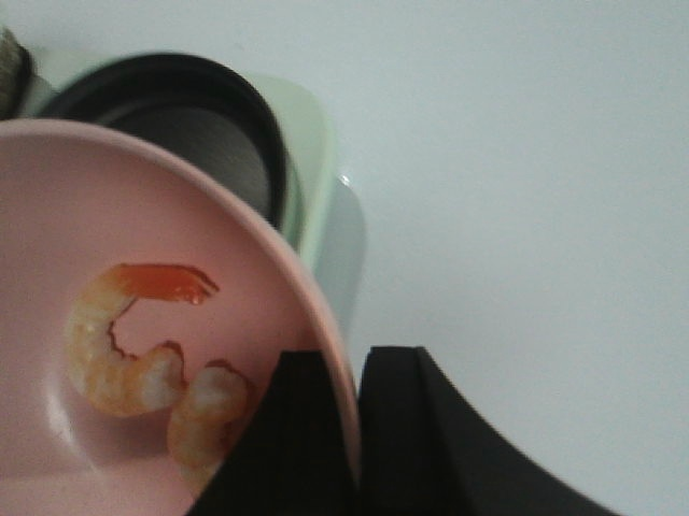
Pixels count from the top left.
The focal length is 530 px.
1. What's the depth of the surface at (503,337) in this frame? (in centimetres)
29.6 centimeters
2. What's the depth of the surface at (675,109) in this frame? (in centimetres)
33.0 centimeters
3. What's the depth of the surface at (187,359) in this frame? (in centimetres)
15.4 centimeters
4. What's the depth of the surface at (276,412) in this frame? (in centimetres)
9.1 centimeters
5. What's the depth of the surface at (159,158) in this frame? (in centimetres)
12.5 centimeters
